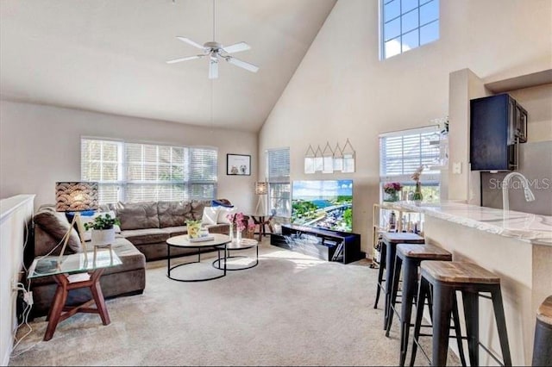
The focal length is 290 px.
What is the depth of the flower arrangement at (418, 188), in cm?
307.0
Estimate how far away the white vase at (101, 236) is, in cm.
280.5
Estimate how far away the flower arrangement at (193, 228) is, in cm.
403.5
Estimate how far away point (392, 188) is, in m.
3.849
